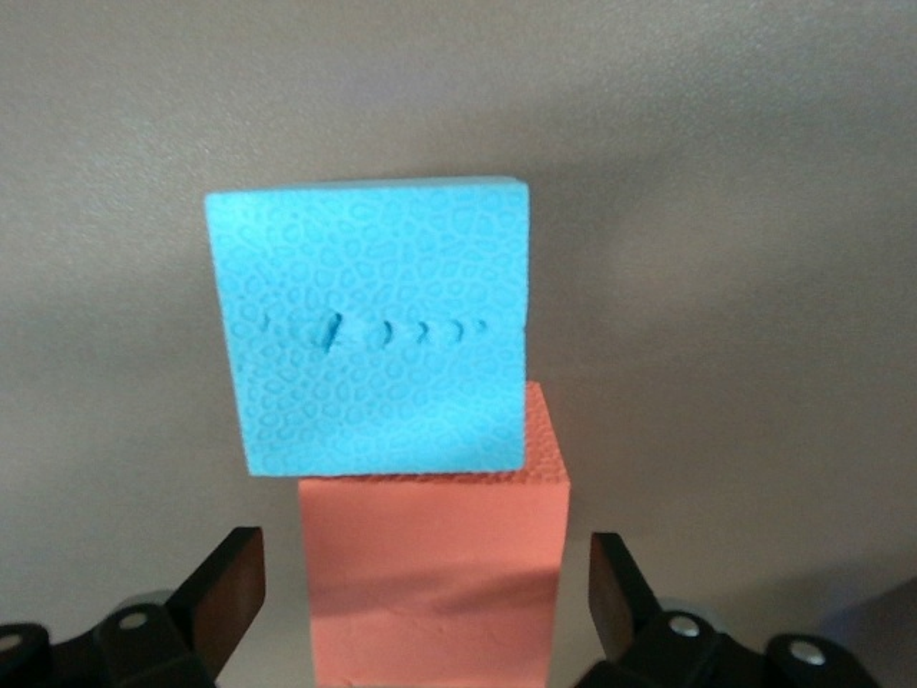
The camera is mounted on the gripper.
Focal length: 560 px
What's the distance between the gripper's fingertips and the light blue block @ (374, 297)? approximately 9.3 cm
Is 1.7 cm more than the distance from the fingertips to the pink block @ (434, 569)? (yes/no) no
